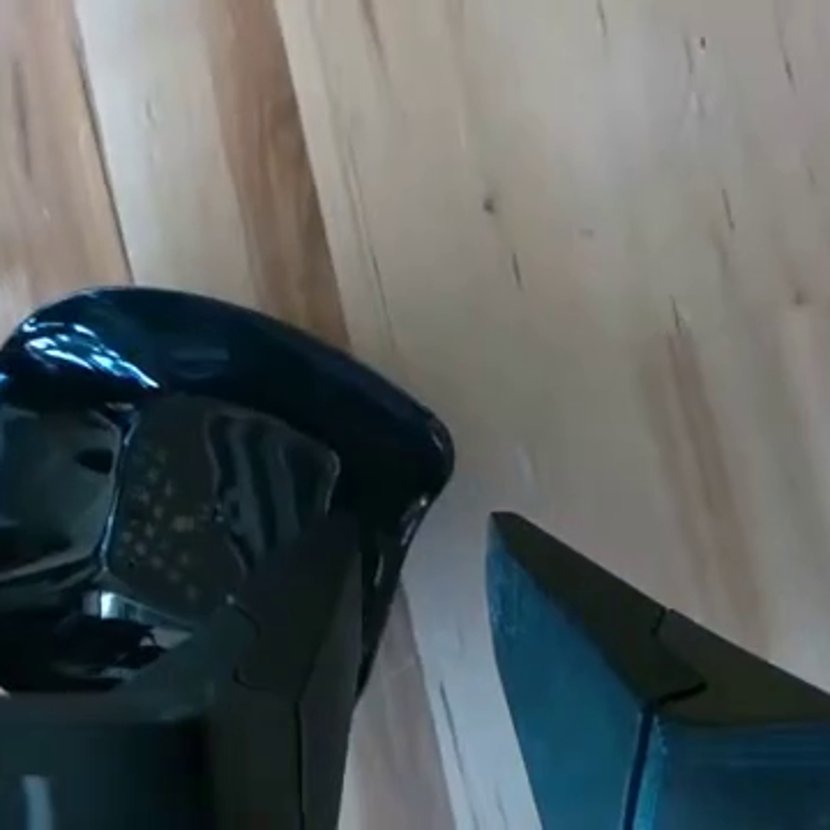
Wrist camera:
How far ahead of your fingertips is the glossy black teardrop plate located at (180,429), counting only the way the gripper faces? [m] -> about 0.019 m
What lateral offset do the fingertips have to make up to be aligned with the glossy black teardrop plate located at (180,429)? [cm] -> left: 4.1 cm
